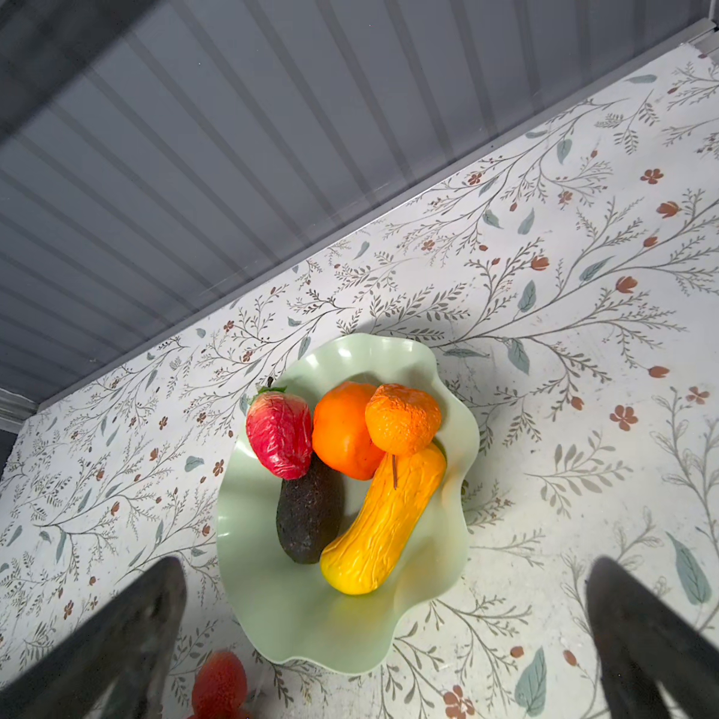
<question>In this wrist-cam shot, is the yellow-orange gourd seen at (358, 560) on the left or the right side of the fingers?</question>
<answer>left</answer>
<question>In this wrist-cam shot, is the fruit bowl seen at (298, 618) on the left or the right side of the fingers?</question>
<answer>left</answer>
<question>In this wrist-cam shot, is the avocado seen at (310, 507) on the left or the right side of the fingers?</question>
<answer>left</answer>
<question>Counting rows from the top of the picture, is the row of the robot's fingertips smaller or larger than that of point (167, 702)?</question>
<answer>smaller</answer>
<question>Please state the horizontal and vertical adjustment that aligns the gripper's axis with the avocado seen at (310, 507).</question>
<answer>left 5.8 centimetres, down 15.6 centimetres</answer>
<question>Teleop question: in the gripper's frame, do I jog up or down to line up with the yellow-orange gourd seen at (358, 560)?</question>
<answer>down</answer>
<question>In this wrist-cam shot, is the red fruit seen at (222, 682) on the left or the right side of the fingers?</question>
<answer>left</answer>
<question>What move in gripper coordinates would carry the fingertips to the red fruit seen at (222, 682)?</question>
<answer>left 11.5 centimetres, down 23.8 centimetres, forward 9.5 centimetres</answer>
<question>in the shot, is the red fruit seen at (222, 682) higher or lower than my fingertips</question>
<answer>lower</answer>
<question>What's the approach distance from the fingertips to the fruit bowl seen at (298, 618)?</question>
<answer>11.6 centimetres</answer>
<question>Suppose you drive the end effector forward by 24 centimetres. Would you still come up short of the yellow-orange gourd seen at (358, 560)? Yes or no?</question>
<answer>no</answer>
